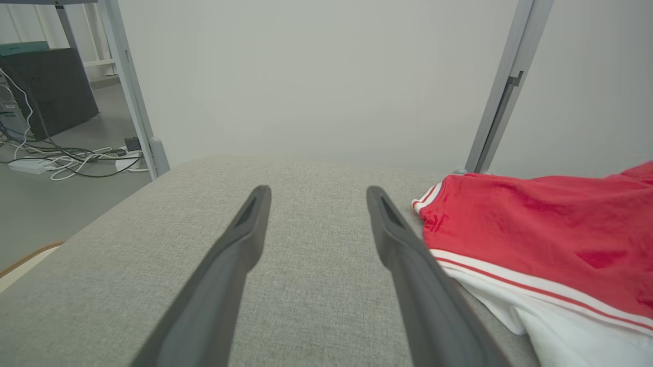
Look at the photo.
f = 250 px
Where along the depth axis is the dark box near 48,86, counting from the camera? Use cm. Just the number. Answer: 130.0
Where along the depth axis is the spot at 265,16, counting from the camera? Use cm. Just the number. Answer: 58.1
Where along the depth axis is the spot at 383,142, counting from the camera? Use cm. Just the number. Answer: 68.1
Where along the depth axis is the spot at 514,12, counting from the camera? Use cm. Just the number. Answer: 49.0
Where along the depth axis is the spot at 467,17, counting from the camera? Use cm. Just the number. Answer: 50.8
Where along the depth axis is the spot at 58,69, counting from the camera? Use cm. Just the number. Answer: 132.7
